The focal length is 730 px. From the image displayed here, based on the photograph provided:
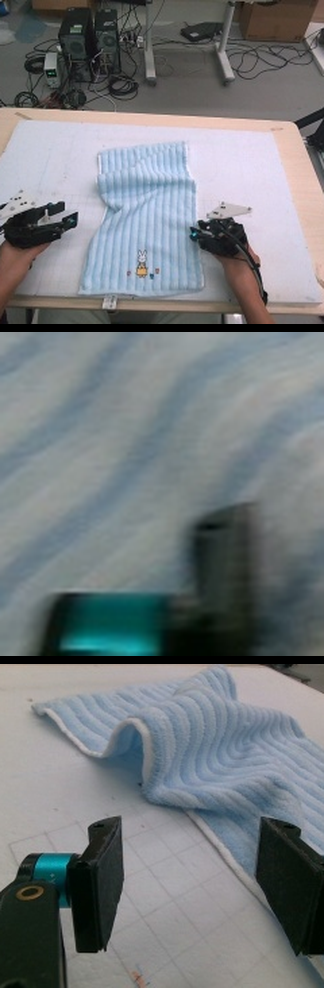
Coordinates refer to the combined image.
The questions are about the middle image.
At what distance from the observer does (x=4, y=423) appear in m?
0.139

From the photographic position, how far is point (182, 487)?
12.5cm

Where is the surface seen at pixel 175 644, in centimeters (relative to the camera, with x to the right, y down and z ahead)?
(0.2, 1.5, 7.4)

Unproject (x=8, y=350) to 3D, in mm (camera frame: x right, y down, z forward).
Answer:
(-29, -28, 149)

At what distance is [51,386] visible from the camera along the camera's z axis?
0.466ft

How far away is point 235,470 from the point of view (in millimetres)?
125

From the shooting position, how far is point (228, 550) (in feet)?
0.275

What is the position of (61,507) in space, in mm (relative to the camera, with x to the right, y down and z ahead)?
(-16, 2, 127)

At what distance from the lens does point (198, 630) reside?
7.2cm

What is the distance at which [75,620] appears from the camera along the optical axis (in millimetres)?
78

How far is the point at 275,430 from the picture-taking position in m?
0.128

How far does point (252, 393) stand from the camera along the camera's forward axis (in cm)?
13.3
